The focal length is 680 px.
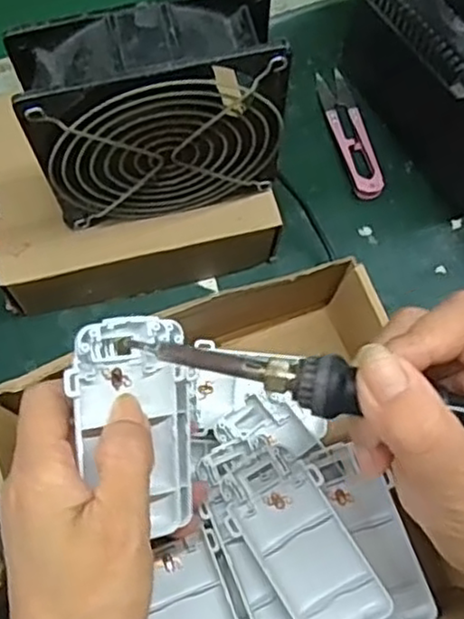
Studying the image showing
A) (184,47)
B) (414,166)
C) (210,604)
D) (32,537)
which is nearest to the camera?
(32,537)

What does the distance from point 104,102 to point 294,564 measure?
24.0cm

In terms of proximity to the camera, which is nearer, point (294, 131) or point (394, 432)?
point (394, 432)

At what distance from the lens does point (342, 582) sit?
1.121 ft

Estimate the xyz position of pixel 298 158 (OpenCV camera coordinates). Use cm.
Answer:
(4.5, -10.3, 46.3)

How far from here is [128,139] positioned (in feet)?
1.023

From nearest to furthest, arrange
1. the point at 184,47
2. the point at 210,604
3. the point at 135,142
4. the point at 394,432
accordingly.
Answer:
1. the point at 394,432
2. the point at 184,47
3. the point at 135,142
4. the point at 210,604

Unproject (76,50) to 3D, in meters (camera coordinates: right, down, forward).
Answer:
(-0.068, -0.114, 0.291)

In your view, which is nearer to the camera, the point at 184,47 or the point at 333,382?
the point at 333,382

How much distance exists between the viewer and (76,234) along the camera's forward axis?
0.379 metres

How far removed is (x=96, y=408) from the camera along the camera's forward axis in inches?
11.18

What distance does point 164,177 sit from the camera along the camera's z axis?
0.349m

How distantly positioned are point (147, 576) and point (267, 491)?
0.108 meters

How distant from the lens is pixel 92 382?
0.288 m

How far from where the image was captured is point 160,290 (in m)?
0.427

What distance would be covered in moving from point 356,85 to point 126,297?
22.4 cm

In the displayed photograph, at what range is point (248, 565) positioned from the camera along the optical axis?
1.147 ft

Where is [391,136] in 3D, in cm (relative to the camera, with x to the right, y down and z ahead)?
(10.8, -11.9, 47.1)

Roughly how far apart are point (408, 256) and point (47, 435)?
267mm

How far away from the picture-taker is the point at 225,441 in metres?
0.365

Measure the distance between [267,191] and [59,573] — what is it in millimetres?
233

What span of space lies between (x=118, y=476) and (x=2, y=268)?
0.165 metres

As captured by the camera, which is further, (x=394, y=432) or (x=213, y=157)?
(x=213, y=157)
